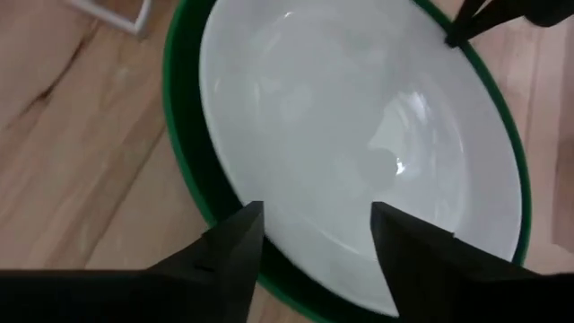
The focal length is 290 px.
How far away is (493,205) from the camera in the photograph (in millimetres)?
208

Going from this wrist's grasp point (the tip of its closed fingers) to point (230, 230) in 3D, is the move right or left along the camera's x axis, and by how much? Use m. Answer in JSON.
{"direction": "left", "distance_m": 0.026}

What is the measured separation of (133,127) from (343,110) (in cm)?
14.2

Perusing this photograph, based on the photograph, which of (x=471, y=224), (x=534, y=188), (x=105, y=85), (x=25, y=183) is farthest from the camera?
(x=534, y=188)

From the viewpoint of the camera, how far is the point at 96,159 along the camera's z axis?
17.1 centimetres

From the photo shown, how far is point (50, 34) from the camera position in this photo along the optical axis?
179 mm

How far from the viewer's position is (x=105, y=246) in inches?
6.41

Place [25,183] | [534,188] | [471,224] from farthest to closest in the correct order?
[534,188] > [471,224] > [25,183]

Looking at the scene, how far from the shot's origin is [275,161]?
0.18m

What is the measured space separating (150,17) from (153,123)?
0.08 m

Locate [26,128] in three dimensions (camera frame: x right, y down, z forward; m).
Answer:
(-0.150, -0.020, 0.164)

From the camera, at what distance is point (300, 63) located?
0.690 feet

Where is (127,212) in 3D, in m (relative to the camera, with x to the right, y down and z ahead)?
(-0.095, 0.028, 0.170)

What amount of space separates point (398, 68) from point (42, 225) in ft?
0.85

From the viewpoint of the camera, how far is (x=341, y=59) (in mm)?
222

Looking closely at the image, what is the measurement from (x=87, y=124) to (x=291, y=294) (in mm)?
155

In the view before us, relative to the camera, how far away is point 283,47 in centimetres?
20.7

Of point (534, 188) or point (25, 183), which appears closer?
point (25, 183)

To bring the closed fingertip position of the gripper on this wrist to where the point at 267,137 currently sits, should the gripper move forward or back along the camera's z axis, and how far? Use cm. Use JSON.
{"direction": "forward", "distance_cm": 7.7}

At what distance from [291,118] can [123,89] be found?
110 mm

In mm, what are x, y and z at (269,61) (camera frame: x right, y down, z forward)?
(-14, -71, 200)

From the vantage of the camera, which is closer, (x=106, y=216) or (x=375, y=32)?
(x=106, y=216)

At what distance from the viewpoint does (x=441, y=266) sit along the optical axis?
63 millimetres

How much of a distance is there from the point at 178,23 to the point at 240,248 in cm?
13.2

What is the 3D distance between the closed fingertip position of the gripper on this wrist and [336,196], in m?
0.09

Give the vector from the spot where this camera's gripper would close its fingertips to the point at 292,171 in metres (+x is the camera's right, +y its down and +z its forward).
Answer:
(-0.008, -0.014, 0.080)

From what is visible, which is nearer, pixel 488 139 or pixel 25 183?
pixel 25 183
